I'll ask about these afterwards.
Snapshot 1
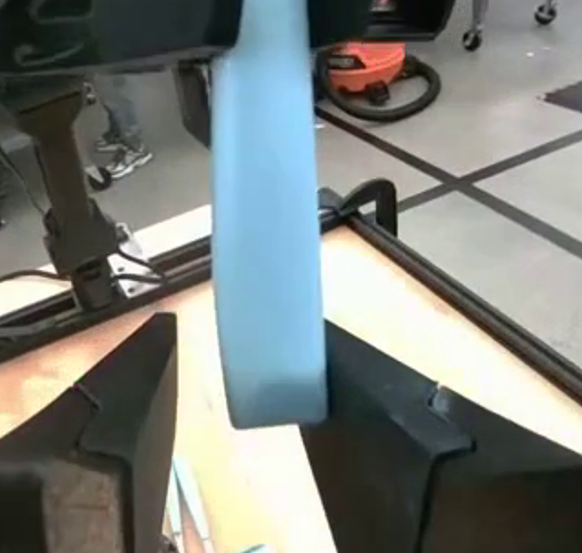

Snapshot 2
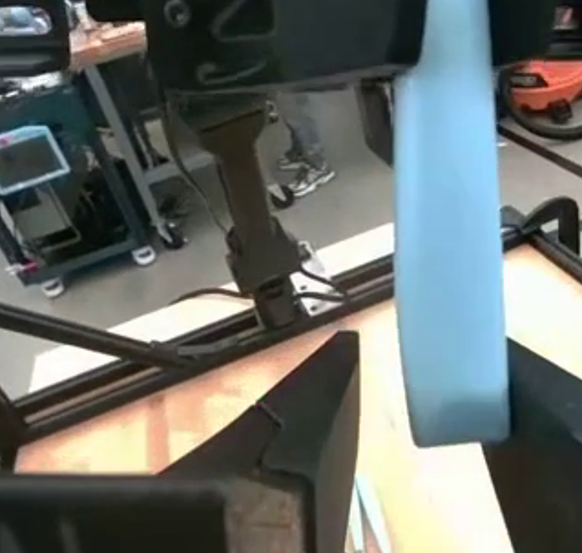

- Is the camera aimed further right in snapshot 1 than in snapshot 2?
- Yes.
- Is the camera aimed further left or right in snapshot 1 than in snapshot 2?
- Right.
